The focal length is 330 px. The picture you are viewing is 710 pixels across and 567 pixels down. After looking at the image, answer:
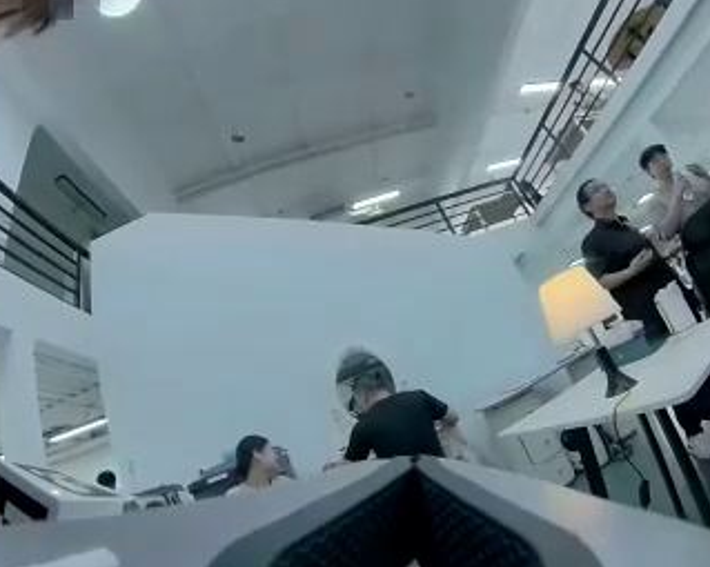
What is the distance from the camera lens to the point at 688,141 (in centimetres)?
234.3

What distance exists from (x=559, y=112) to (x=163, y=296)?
492.3cm

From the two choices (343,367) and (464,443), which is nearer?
(464,443)

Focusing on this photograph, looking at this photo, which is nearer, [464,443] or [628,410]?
[628,410]

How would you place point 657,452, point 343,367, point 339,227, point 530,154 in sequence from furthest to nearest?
1. point 530,154
2. point 339,227
3. point 343,367
4. point 657,452

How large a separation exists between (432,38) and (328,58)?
4.902 ft

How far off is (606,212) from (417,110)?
179.59 inches

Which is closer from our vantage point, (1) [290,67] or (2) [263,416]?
(2) [263,416]

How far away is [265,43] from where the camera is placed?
12.941 ft

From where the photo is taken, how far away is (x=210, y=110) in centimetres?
466.0

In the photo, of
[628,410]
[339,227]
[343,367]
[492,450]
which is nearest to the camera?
[628,410]

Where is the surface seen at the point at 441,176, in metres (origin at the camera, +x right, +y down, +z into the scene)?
(1.613, -2.074, 6.154)

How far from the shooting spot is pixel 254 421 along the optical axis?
2.403m

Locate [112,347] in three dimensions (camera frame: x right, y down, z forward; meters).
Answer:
(-2.046, 0.512, 2.595)

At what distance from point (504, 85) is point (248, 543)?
5.978 m

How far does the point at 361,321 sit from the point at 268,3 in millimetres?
3956

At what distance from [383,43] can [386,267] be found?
3.402 m

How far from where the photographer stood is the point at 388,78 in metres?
4.661

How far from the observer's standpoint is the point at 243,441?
5.214 feet

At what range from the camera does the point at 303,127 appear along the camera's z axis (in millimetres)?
5249

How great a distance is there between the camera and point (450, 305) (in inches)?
112.04

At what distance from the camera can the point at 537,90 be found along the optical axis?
179.32 inches

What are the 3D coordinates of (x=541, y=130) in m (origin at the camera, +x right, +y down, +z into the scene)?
(2.601, -2.269, 4.122)
